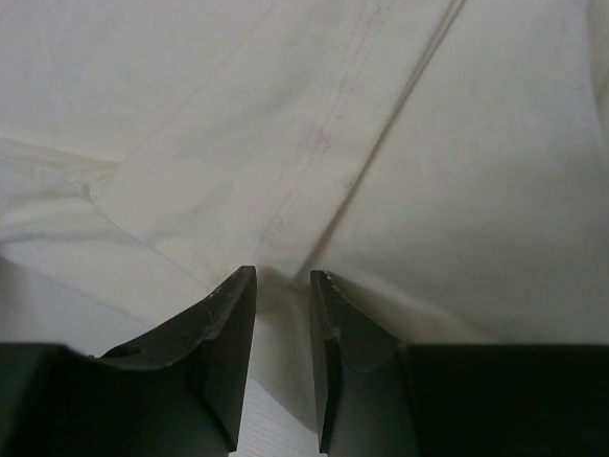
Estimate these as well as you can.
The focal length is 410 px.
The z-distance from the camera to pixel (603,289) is 10.5 cm.
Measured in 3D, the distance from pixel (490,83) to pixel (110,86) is 16.6 cm.
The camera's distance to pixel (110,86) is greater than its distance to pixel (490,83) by 8.3 cm.
